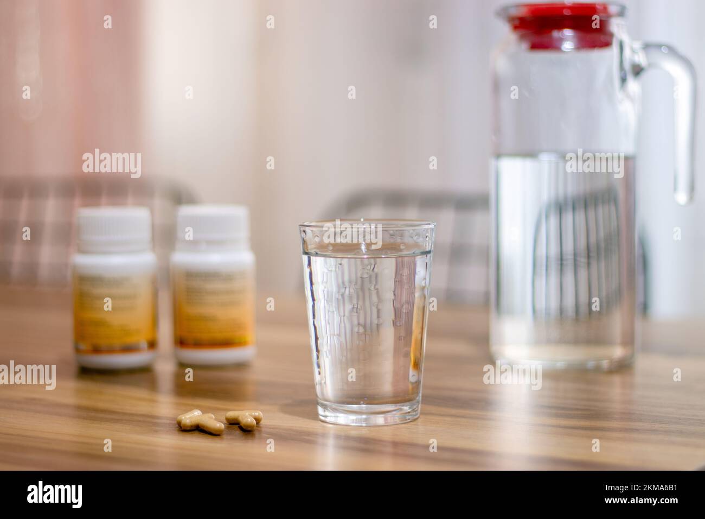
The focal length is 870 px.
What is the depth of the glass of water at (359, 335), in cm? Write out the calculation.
Endpoints: (365, 219), (365, 426)
Actual size ≈ 14.3 cm
Size in pixels = 426 - 219 = 207 px
Depth = focal length × actual size / size in pixels = 870 × 14.3 / 207 = 60.1 cm
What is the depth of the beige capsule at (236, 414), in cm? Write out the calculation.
Endpoints: (224, 418), (263, 416)
Actual size ≈ 2.7 cm
Size in pixels = √((263 - 224)² + (418 - 416)²) = 39 px
Depth = focal length × actual size / size in pixels = 870 × 2.7 / 39 = 60.2 cm
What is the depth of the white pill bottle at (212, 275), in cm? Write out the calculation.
Endpoints: (212, 204), (212, 365)
Actual size ≈ 15.3 cm
Size in pixels = 365 - 204 = 161 px
Depth = focal length × actual size / size in pixels = 870 × 15.3 / 161 = 82.7 cm
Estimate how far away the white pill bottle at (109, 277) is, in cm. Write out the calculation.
Endpoints: (113, 207), (116, 369)
Actual size ≈ 15.2 cm
Size in pixels = √((116 - 113)² + (369 - 207)²) = 162 px
Depth = focal length × actual size / size in pixels = 870 × 15.2 / 162 = 81.6 cm
